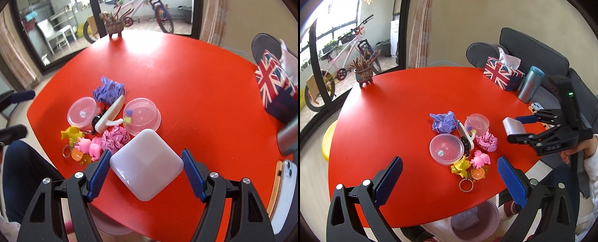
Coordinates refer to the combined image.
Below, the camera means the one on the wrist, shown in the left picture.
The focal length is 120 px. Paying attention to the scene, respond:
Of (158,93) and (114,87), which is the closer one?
(114,87)

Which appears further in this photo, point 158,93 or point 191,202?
point 158,93

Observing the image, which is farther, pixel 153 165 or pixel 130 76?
pixel 130 76

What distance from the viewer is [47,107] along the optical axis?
23.1cm

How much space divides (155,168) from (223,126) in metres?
0.14

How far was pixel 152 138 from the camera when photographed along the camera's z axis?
0.371 ft

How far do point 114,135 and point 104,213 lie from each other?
0.11 metres

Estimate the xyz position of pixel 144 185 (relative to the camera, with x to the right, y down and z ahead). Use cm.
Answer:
(-0.4, 5.7, 9.7)

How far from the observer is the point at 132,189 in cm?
9.6

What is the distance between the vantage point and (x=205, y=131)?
174 mm

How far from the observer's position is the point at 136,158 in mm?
106

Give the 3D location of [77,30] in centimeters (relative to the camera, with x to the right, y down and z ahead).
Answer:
(-164.2, -209.9, 184.1)

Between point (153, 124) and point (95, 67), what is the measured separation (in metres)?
0.25

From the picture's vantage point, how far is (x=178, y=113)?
193 millimetres

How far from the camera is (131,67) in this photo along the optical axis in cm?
26.7

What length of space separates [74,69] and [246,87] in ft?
1.59

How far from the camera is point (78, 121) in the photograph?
19.3cm
